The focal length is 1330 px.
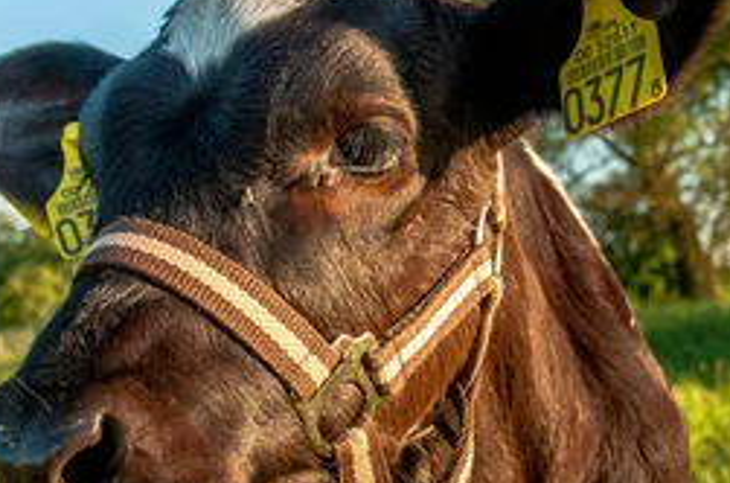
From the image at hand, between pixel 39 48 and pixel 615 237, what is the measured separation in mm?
27013

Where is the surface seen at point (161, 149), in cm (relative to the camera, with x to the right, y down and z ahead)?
(-34, -15, 219)

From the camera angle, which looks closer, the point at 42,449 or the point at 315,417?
the point at 42,449

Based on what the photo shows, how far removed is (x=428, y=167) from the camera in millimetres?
2390

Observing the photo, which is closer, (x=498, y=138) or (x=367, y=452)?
(x=367, y=452)

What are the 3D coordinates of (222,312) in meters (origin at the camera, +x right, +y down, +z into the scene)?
(-0.22, 0.11, 1.99)

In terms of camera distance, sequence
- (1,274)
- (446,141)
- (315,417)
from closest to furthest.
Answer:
(315,417)
(446,141)
(1,274)

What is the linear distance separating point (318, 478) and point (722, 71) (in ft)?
69.6

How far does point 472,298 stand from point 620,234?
27.7 metres

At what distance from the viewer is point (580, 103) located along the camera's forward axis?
2.56 metres

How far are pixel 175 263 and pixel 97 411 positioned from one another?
0.99 ft

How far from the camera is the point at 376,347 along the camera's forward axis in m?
2.18

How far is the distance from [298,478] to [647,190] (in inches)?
1078

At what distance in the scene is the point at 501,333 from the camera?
264 cm

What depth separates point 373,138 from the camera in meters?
2.27

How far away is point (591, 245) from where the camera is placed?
3.29 metres

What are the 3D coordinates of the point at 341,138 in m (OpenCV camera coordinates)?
(-0.04, -0.17, 2.25)

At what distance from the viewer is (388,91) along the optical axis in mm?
2326

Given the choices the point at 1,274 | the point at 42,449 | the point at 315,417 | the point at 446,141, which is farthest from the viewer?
the point at 1,274

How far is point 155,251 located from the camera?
2001 mm

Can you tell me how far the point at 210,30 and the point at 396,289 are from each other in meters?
0.58

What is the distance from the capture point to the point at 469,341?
2.45m

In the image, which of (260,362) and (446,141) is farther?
(446,141)
